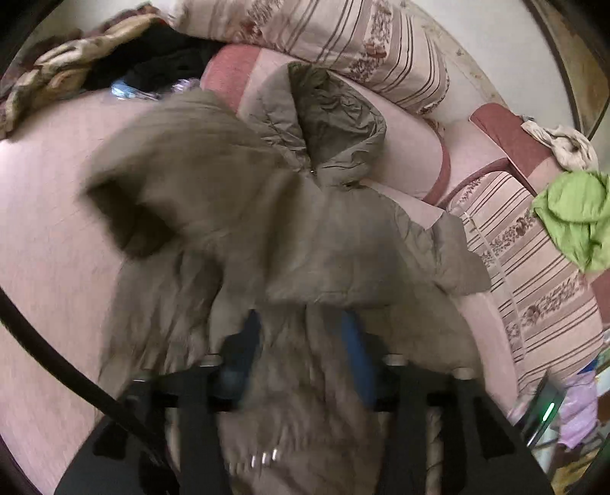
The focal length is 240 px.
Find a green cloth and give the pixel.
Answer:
(572, 217)

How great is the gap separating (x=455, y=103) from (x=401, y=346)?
39.04 inches

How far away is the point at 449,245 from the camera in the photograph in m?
0.407

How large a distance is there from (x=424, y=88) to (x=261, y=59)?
429mm

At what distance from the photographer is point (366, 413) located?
190 millimetres

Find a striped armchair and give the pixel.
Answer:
[534,286]

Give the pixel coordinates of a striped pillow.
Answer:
(343, 42)

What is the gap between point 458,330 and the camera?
322 millimetres

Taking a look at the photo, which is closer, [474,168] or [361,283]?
[361,283]

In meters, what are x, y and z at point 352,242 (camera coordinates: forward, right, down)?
(0.343, 0.072, -0.019)

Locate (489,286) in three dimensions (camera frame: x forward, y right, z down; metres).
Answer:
(0.564, 0.583, 0.098)

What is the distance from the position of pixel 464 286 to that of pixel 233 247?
16.53 inches

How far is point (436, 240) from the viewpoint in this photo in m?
0.431

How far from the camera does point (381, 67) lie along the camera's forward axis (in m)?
0.426

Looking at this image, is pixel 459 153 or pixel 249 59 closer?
pixel 249 59

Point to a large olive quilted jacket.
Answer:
(324,236)

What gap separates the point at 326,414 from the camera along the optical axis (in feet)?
0.576

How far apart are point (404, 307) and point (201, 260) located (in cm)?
27.2

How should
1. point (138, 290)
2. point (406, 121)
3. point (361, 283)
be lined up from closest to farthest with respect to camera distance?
1. point (138, 290)
2. point (361, 283)
3. point (406, 121)

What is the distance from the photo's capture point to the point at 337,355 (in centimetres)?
22.2

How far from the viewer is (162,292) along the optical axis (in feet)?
0.567
